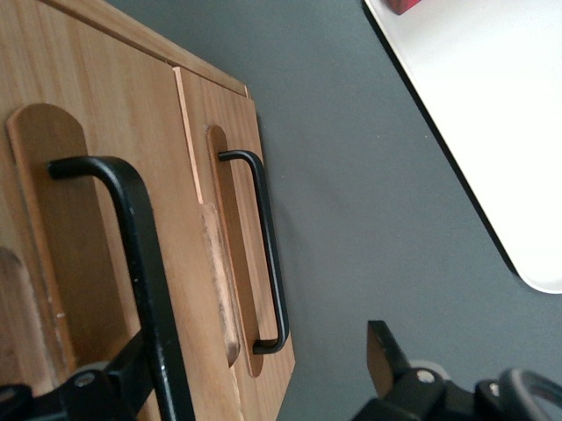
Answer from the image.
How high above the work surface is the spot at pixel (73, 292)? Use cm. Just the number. 28.2
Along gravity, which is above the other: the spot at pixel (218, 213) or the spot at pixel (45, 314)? spot at pixel (45, 314)
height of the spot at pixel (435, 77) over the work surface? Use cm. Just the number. 0.0
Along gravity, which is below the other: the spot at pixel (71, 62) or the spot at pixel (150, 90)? spot at pixel (150, 90)
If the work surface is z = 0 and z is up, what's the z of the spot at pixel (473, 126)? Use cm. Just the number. 0.0
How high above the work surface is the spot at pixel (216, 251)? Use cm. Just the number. 15.7
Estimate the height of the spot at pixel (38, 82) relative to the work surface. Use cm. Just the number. 27.0
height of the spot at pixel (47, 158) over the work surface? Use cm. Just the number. 27.8
